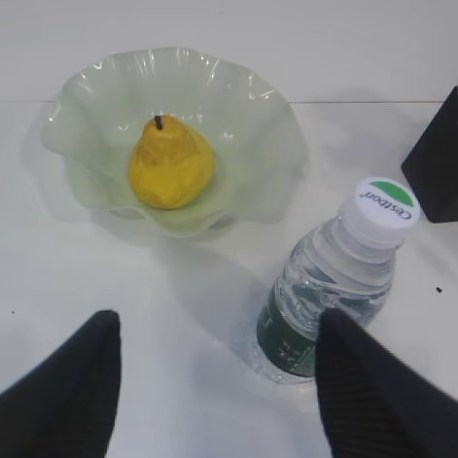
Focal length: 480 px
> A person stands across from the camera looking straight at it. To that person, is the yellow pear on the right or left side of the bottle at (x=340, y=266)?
Right
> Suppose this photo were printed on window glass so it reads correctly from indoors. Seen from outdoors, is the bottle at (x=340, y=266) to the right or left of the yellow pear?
Left
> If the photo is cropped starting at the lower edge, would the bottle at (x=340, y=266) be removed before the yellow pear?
Yes
